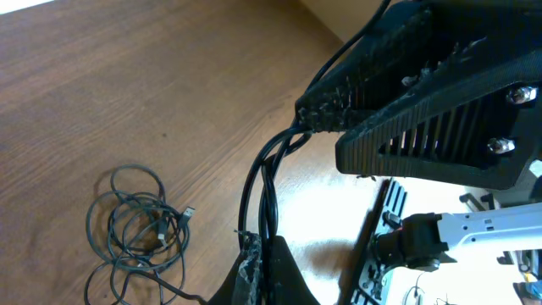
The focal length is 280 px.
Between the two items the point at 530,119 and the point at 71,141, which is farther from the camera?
the point at 71,141

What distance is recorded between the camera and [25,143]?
369 millimetres

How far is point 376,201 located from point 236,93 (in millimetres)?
404

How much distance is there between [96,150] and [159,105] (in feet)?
0.43

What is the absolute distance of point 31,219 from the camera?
33.9cm

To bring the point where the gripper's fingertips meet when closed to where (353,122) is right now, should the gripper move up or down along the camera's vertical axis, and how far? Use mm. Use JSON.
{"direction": "up", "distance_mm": 48}

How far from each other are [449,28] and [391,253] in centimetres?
48.0

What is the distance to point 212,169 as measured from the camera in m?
0.48

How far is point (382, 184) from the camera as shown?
0.68 meters

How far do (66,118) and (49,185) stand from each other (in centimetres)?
10.6

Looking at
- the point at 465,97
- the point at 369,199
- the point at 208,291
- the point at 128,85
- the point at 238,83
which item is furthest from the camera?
the point at 369,199

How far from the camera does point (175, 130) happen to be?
1.579ft

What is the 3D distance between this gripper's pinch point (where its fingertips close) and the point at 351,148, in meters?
0.05

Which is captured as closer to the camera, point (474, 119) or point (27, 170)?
point (474, 119)

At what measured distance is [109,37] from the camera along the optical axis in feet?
1.64

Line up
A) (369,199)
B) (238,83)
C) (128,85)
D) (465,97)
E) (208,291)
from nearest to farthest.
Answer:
(465,97) → (208,291) → (128,85) → (238,83) → (369,199)

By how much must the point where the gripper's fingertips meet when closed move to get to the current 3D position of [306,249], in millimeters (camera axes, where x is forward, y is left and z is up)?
(408, -66, -143)

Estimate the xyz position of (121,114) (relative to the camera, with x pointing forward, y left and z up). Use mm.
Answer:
(449, 246, 63)

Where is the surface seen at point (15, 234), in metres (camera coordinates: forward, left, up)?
(0.326, 0.306, -0.097)

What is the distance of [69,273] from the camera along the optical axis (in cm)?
33.4

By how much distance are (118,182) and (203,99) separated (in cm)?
21.9

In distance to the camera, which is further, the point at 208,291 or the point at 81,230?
the point at 208,291

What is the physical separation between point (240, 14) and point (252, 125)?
12.98 inches

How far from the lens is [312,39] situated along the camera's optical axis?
2.650 ft

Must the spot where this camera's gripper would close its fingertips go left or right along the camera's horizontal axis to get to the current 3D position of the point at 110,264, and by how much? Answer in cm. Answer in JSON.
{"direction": "left", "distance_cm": 21.0}

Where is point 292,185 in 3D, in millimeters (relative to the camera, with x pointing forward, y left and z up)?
(549, -42, -65)

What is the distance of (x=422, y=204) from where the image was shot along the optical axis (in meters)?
0.72
